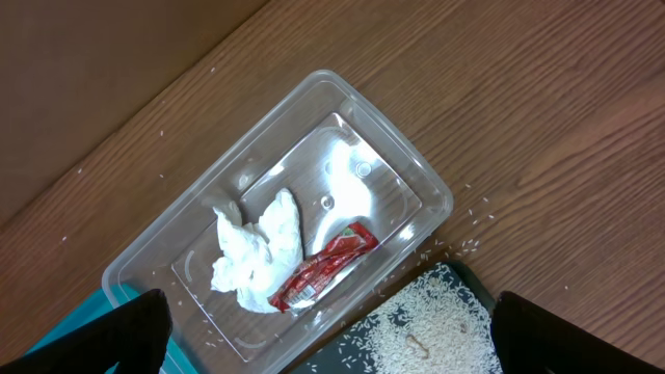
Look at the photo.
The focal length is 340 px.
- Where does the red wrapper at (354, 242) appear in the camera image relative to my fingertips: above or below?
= above
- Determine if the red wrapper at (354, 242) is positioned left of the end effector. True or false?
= false
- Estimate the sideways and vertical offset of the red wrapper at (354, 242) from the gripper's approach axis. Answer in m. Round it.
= right by 0.03, down by 0.15
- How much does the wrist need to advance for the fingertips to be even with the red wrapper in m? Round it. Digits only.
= 0.25
